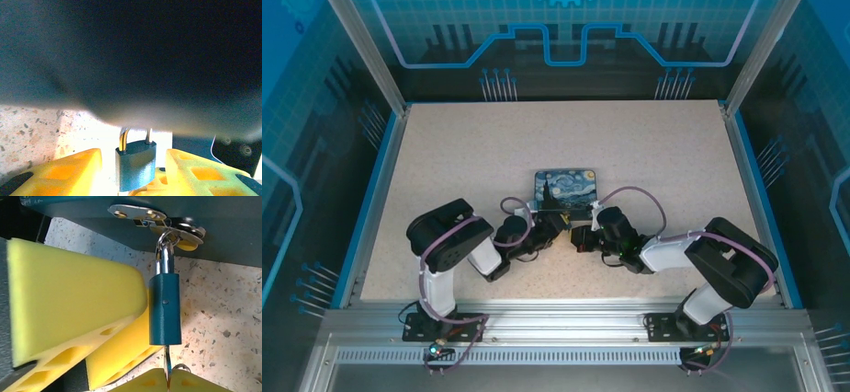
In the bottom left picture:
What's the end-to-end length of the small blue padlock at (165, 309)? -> 0.039 metres.
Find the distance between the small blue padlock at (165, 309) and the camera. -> 0.085 metres.
